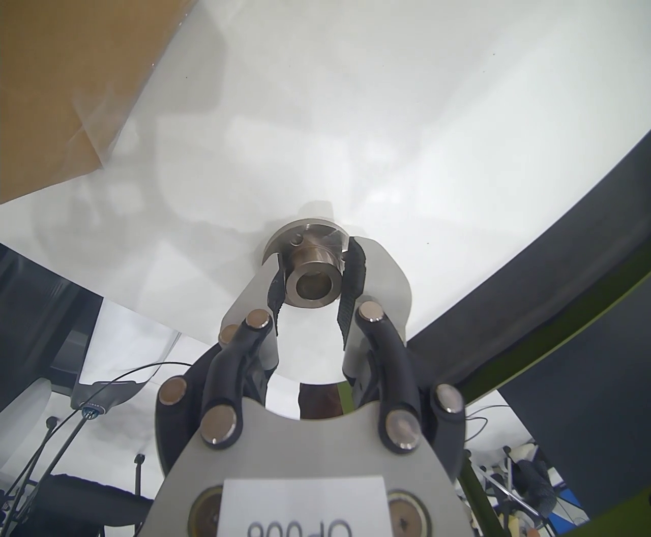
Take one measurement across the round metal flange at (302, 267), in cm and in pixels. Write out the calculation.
Physical size ≈ 4.7 cm
Edges: (297, 306), (310, 218)
Size in the image = √((310 − 297)² + (306 − 218)²) = 89 px
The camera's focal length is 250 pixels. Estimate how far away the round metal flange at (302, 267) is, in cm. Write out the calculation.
Distance from the camera = focal length × physical size ÷ size in the image = 250 × 4.7 ÷ 89 = 13.2 cm
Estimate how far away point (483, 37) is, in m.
0.10
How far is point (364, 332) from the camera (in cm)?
7.9
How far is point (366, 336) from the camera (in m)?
0.08
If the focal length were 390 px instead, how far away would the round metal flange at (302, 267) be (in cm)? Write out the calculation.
Distance from the camera = focal length × physical size ÷ size in the image = 390 × 4.7 ÷ 89 = 20.6 cm
